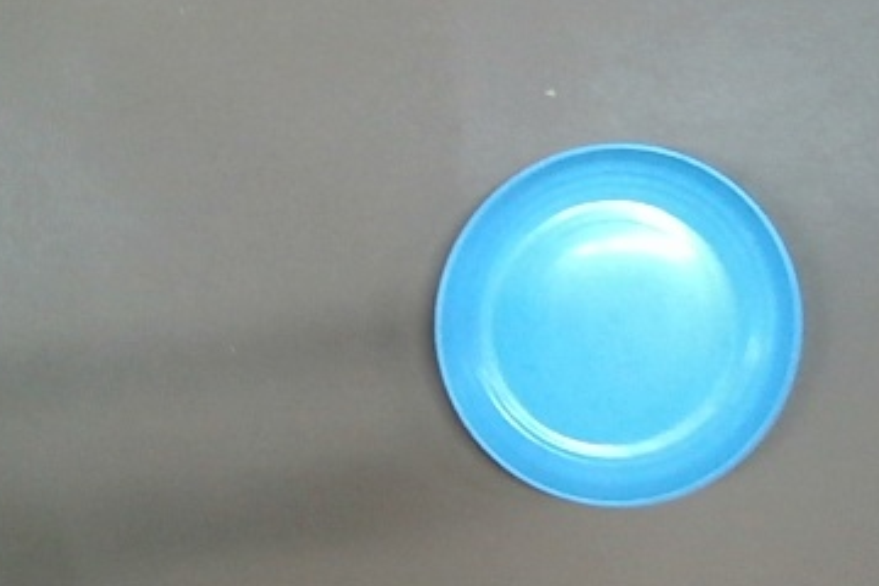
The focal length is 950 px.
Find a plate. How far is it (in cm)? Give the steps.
Location: (616, 306)
Endpoints: (435, 324), (802, 324)
Apparent size = 802 - 435 = 367 px
Physical size ≈ 20.1 cm
Distance = focal length * physical size / apparent size = 950 * 20.1 / 367 = 52.0 cm
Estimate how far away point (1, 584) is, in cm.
56.6
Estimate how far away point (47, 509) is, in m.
0.559
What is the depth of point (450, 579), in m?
0.557
